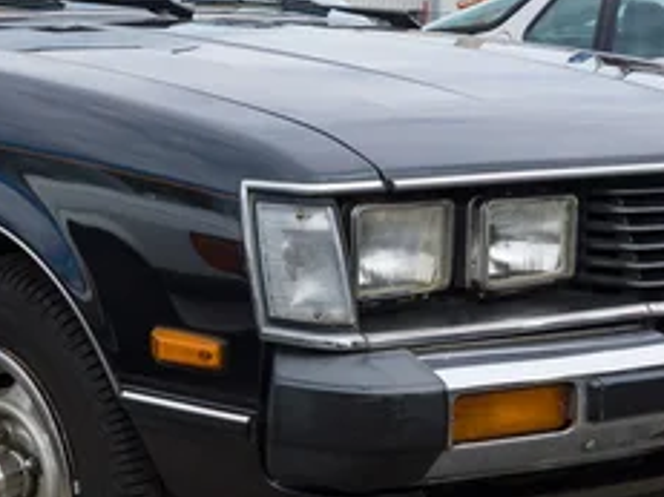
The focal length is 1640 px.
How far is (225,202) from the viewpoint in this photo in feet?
7.60

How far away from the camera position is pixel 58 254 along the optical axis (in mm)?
2526

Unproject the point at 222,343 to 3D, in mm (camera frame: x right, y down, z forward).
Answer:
(-154, 134, 2305)

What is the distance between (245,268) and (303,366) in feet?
0.53

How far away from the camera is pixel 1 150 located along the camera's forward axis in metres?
2.68

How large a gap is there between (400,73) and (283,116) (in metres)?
0.51

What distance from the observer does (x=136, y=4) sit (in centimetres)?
362

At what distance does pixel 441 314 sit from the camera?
2.38m

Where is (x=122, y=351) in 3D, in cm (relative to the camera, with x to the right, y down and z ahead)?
(-31, 16, 244)

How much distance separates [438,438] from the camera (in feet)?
7.31

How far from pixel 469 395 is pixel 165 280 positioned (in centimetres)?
47

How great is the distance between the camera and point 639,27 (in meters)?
7.31

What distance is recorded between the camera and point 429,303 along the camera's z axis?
7.88ft

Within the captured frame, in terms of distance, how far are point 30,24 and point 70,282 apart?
1005 millimetres

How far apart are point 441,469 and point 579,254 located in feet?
1.47

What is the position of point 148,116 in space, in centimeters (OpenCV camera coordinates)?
(-28, -20, 251)

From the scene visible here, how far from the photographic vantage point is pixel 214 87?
8.72 feet

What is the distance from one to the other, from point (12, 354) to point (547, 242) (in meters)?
0.88
